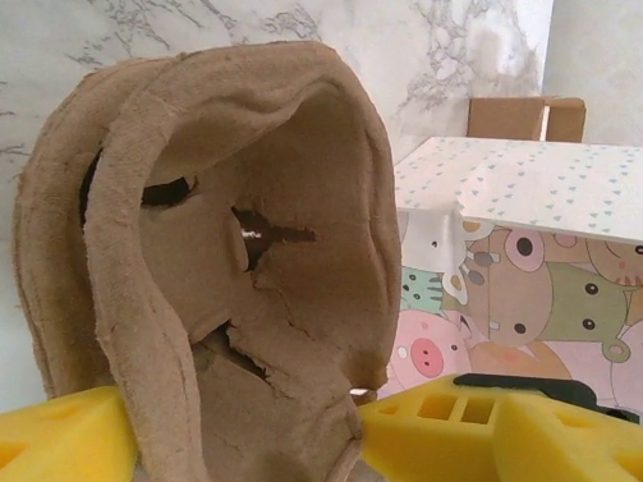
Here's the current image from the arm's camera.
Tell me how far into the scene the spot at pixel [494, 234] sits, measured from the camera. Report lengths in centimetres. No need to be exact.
23 centimetres
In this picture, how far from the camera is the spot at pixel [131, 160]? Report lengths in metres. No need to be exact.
0.08 metres
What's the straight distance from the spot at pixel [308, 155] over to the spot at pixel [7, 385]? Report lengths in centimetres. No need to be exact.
10 centimetres
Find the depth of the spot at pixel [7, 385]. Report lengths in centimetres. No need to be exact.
13 centimetres
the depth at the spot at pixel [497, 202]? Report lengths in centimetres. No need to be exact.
24 centimetres
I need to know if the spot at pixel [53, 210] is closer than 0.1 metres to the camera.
yes
